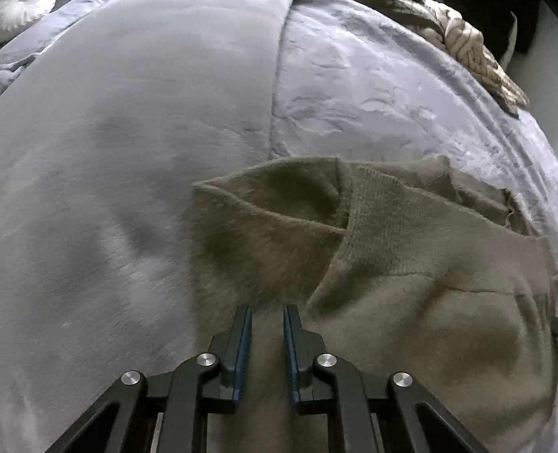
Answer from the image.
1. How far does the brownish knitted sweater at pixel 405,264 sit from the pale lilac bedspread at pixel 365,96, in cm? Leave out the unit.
22
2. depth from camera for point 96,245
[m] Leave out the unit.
0.15
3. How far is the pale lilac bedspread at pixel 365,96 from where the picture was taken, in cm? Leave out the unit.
27
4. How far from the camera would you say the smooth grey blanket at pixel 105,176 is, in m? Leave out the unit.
0.17
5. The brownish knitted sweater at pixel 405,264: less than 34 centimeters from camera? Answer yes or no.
Yes.
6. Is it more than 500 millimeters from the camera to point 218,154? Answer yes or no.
No.
